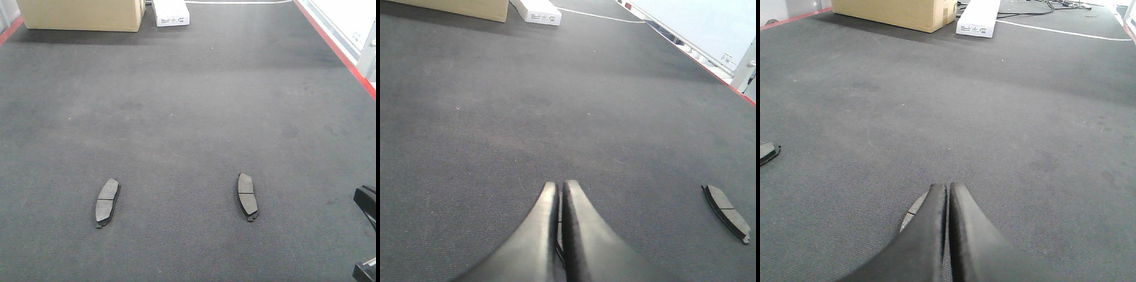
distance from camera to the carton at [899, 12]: 109.8 centimetres
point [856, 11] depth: 116.7 centimetres
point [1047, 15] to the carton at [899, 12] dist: 79.8 centimetres
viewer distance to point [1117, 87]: 81.2 centimetres
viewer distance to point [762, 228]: 36.8 centimetres
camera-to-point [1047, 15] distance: 148.5 centimetres
